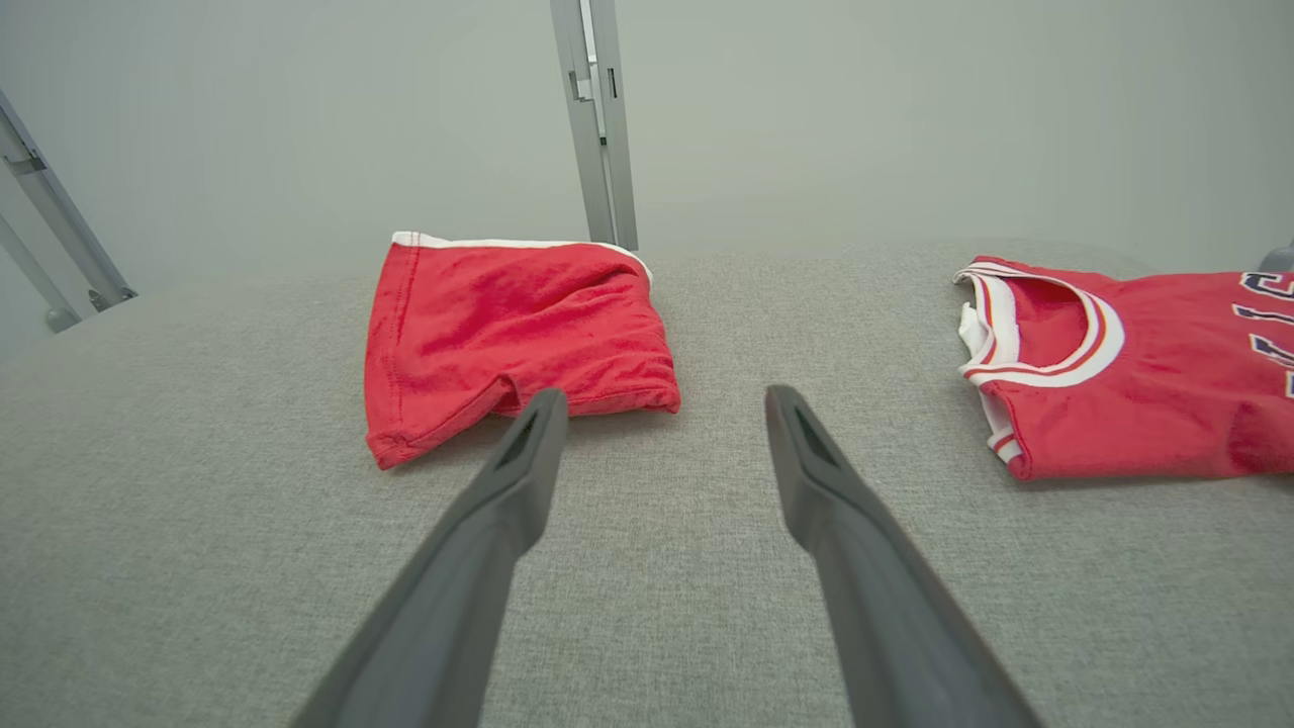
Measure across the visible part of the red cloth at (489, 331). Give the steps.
Physical size ≈ 16.1 cm
Edges: (366, 356), (649, 300)
Size in pixels = √((649 - 366)² + (356 - 300)²) = 288 px
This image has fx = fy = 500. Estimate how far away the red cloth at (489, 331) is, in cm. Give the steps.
Depth = focal length · physical size / size in pixels = 500 · 16.1 / 288 = 28.0 cm
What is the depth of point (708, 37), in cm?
62.7
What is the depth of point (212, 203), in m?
0.852
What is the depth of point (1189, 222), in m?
0.667
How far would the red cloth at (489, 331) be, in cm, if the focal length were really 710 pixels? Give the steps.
Depth = focal length · physical size / size in pixels = 710 · 16.1 / 288 = 39.7 cm
